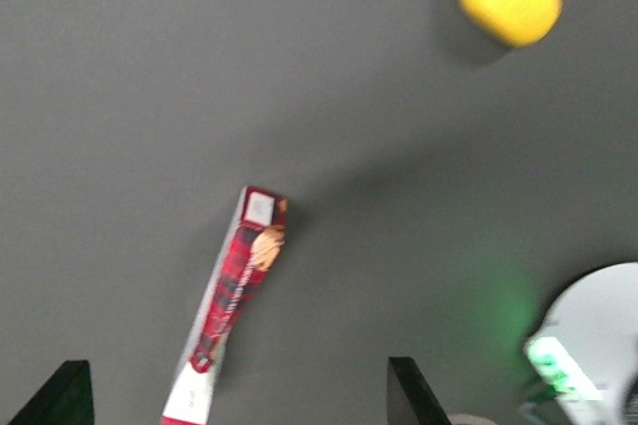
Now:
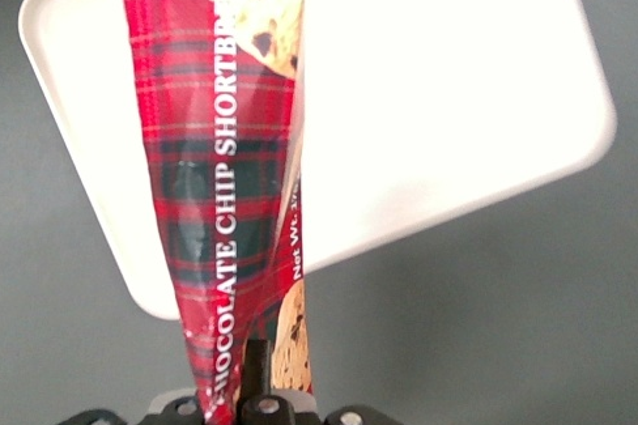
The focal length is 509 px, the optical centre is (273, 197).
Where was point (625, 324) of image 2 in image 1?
out of view
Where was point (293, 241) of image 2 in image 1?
moved
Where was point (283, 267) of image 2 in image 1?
moved
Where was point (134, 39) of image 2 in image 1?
moved
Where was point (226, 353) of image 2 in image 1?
moved
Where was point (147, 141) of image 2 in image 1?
moved
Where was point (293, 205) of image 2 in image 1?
moved
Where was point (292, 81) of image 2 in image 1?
moved
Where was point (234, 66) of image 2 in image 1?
moved
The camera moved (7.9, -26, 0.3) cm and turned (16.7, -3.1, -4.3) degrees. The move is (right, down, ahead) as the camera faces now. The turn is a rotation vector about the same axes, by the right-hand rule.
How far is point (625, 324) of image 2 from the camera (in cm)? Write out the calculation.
In image 1: out of view, so can't triangulate
Estimated depth ~ 40.3 cm
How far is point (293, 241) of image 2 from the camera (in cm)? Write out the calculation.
In image 1: it moved, so can't triangulate
Estimated depth ~ 15.8 cm
